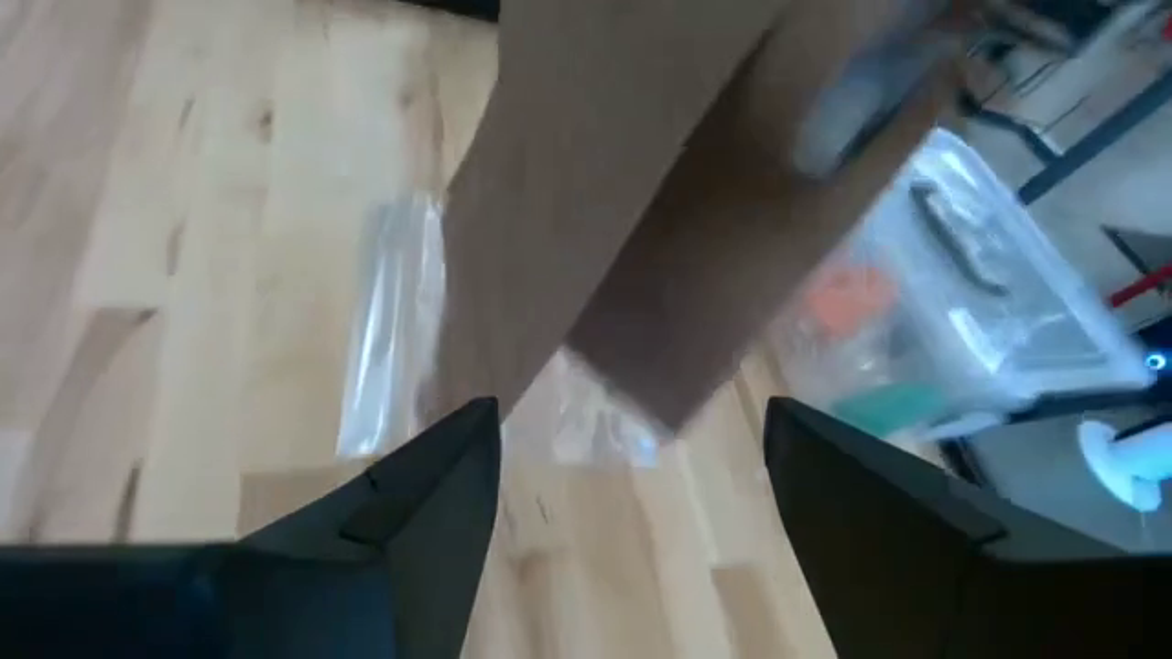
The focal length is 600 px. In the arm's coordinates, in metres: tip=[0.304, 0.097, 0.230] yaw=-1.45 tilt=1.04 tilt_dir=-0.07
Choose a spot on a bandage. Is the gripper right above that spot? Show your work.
Bandage: pixel (392, 334)
Spot straight below the gripper: (449, 646)
Offset right in the picture ≈ -0.062 m
Offset up in the picture ≈ 0.178 m
Picture right, in the arm's axes = (cos(yaw), sin(yaw)) = (cos(-1.45), sin(-1.45)) = (0.121, -0.993)
Picture up, in the arm's axes = (-sin(yaw), cos(yaw)) = (0.993, 0.121)
Move = offset right × picture right + offset up × picture up = -0.062 × (0.121, -0.993) + 0.178 × (0.993, 0.121) = (0.169, 0.083) m
Goal = tip + move = (0.304, 0.097) + (0.169, 0.083) = (0.473, 0.180) m
Length of the move = √(0.169² + 0.083²) = 0.188 m
Lined up (within 0.02 m)? 0.188 ≥ 0.02, so no
